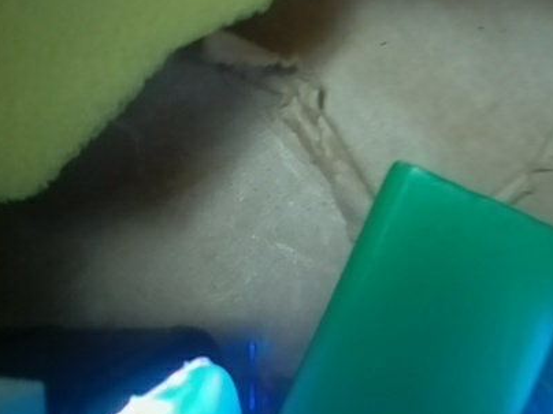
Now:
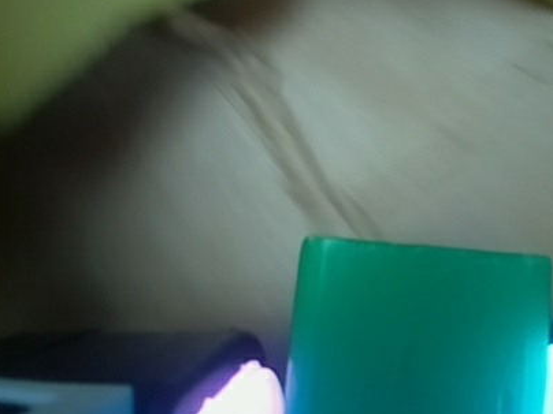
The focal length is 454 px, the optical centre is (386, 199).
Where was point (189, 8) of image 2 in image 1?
[228, 29]
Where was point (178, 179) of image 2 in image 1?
[223, 221]
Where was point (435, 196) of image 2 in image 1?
hidden
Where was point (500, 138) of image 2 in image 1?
out of view
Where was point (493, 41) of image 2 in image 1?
out of view
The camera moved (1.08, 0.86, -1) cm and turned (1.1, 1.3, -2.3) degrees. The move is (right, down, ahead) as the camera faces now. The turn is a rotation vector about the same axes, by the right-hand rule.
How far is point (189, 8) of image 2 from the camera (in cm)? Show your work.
Match in image 1: (228, 29)
Lens distortion: too large to triangulate
Estimated depth ~ 9.6 cm
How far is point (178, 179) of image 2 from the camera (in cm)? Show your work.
Match in image 1: (223, 221)
Lens distortion: small
With the camera's turn undone = (223, 221) rotated by (-1.1, -1.3, 2.3) degrees = (210, 223)
Disparity in y = 223 - 179 = 44 px
Pixels from centre = 223 - 199 = 24 px
Depth = (focal length * move down - pixels from centre * move ahead) / disparity = (454 * 0.86 - 24 * (-1)) / 44 = (390.44 - (-24)) / 44 = 414.44 / 44 = 9.4 cm
